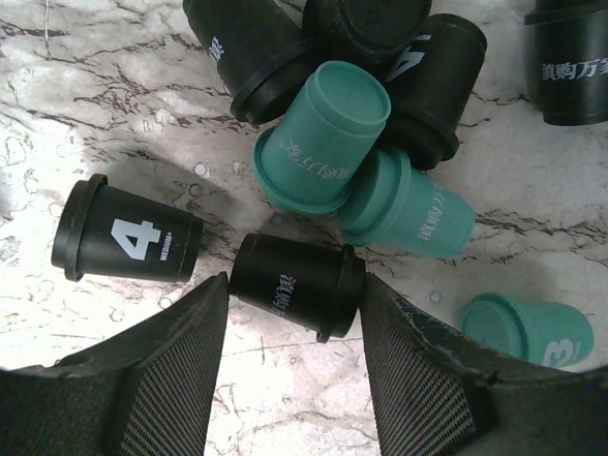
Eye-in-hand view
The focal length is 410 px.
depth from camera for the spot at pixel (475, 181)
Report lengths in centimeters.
16.4
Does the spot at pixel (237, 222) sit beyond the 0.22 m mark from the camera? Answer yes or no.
No
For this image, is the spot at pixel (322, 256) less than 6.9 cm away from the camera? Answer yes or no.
No
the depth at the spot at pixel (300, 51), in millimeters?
116
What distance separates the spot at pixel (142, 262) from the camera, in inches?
5.1
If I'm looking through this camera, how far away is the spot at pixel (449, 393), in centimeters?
6.4
